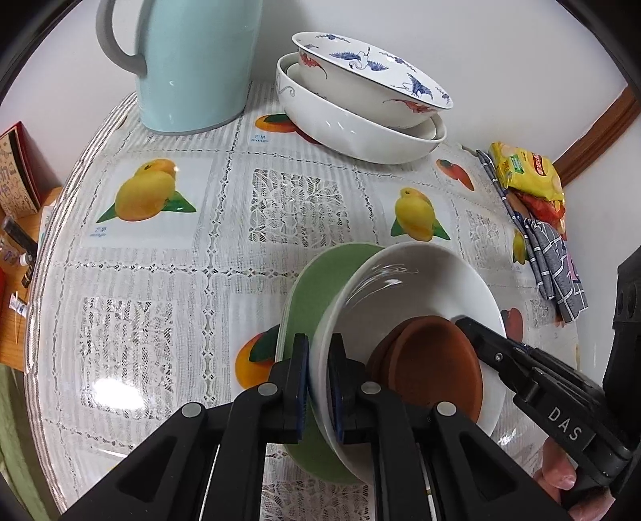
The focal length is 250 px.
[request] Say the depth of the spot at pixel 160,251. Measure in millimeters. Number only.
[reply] 143
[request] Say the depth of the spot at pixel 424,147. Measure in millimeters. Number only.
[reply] 188
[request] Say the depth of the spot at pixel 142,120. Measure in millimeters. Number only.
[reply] 168
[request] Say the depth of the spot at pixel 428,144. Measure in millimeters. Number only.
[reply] 183
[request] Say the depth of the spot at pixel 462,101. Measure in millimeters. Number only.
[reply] 293
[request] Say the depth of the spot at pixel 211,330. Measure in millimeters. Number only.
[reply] 138
